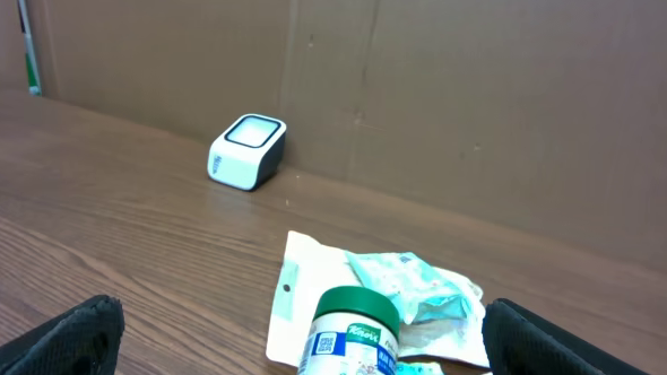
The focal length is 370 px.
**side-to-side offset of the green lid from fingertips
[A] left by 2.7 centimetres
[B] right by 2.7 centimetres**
B

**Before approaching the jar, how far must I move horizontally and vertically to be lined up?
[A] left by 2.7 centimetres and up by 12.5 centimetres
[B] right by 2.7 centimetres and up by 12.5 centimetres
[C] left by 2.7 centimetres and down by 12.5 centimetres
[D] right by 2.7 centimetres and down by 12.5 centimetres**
D

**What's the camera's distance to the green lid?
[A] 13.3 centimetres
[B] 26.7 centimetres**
B

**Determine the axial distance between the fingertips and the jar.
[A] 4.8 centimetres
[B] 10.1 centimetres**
B

